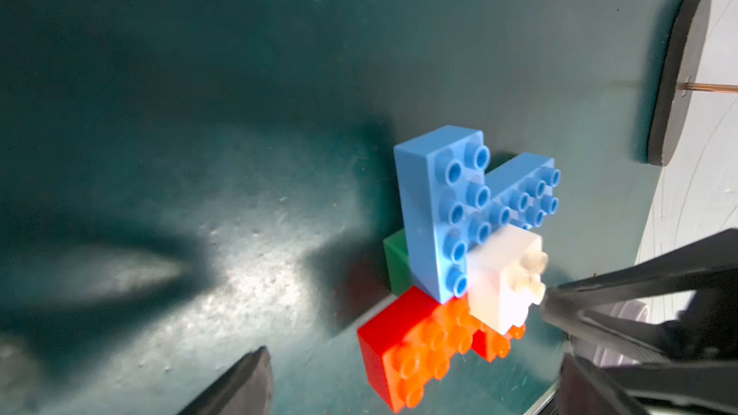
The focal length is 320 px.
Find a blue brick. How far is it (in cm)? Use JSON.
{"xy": [441, 161], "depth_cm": 10.8}
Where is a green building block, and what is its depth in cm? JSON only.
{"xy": [393, 244], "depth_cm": 14.9}
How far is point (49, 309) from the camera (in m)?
0.082
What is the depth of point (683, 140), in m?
0.593
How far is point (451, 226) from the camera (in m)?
0.118
